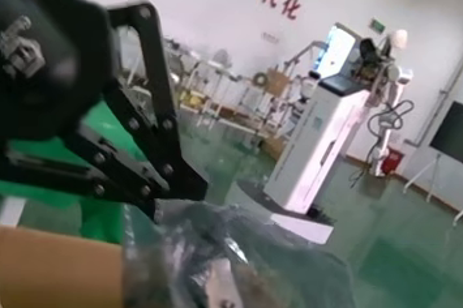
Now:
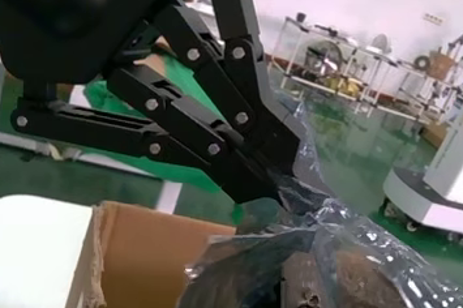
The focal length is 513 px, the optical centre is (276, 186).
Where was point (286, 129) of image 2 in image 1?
[198, 176]
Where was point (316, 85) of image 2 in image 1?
hidden
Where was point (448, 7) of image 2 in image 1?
[283, 27]
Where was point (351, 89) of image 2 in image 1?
[193, 102]
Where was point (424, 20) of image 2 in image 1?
[262, 38]
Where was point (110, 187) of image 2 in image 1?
out of view
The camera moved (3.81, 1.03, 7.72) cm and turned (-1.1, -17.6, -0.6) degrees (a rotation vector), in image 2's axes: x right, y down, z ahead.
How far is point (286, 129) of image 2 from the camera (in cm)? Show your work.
Same point in image 1: (198, 176)
Lens distortion: small
Corrected for the turn = (198, 176) rotated by (1.1, 17.6, 0.6) degrees = (357, 166)
Shift in x = 357 − 286 = 71 px
Pixels from centre = 357 − 276 = 81 px
Depth = (focal length × move right − pixels from centre × move ahead) / shift = (513 × 3.81 − 81 × 7.72) / 71 = (1954.53 − 625.32) / 71 = 1329.21 / 71 = 18.7 cm
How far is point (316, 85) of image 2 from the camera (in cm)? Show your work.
Same point in image 1: hidden, so can't triangulate
Depth ≈ 569.7 cm
